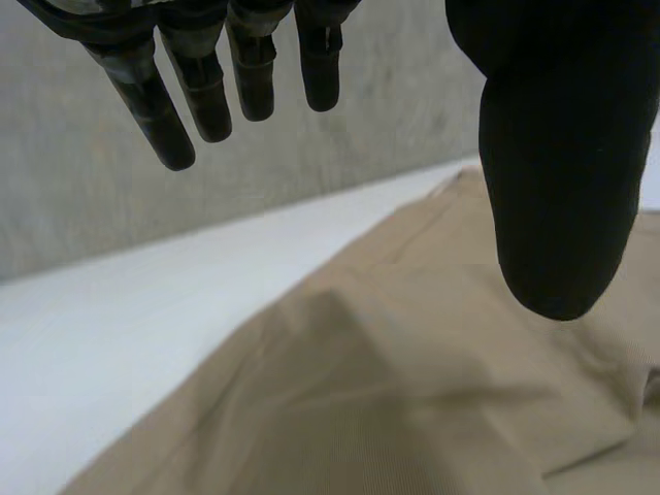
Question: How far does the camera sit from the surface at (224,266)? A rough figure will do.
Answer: About 52 centimetres.

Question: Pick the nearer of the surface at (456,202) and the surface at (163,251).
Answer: The surface at (456,202).

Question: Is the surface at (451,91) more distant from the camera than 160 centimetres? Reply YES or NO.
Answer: NO.

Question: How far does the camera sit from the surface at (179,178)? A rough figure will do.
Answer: About 61 centimetres.

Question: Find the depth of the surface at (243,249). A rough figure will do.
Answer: About 56 centimetres.

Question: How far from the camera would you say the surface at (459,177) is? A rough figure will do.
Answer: About 43 centimetres.

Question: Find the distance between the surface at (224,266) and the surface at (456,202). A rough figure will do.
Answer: About 30 centimetres.

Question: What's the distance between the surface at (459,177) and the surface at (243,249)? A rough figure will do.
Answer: About 30 centimetres.

